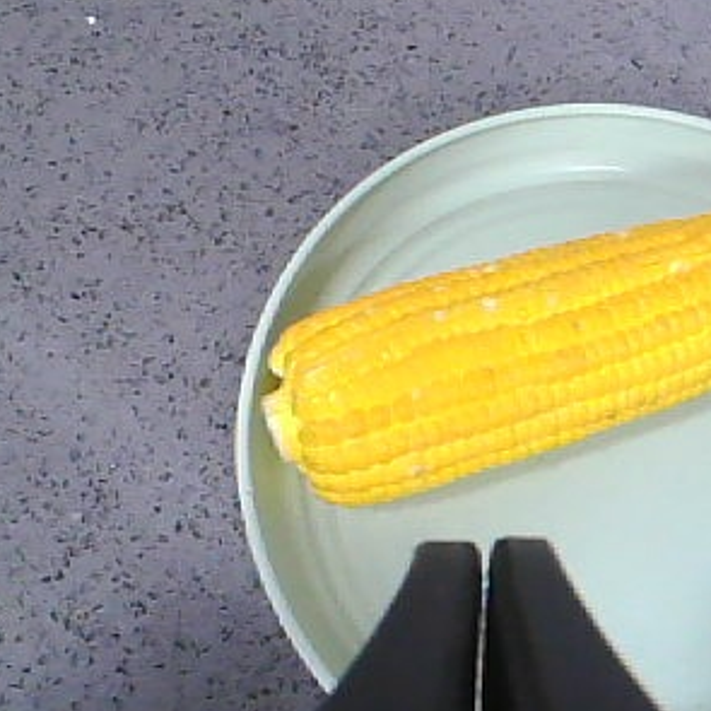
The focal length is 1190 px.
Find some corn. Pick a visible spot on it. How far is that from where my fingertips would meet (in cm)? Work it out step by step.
Where the fingertips would meet: pixel (487, 622), depth ≈ 12.0 cm
Corn: pixel (427, 382), depth ≈ 27.1 cm
Ahead = object depth - fingertip depth = 27.1 - 12.0 = 15.1 cm
Right of the fingertips ≈ -1.3 cm
Down from the fingertips ≈ -1.7 cm
Total distance = sqrt(ahead^2 + right^2 + down^2) = sqrt(15.1^2 + (-1.3)^2 + (-1.7)^2) = 15.3 cm
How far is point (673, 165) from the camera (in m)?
0.34
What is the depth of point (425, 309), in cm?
27.8
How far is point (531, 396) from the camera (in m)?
0.28
